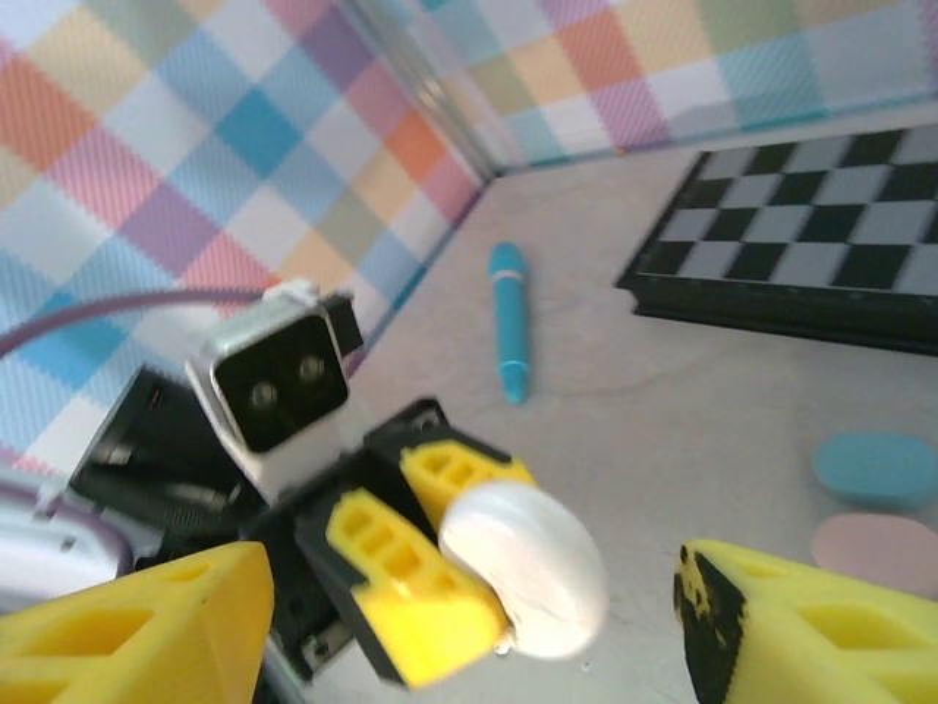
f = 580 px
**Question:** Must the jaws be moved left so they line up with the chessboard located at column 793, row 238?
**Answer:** Nope

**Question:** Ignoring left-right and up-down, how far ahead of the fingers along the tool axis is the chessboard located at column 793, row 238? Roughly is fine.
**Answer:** 14 inches

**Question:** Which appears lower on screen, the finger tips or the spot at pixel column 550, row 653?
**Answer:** The spot at pixel column 550, row 653

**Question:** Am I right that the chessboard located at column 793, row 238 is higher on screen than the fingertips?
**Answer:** Yep

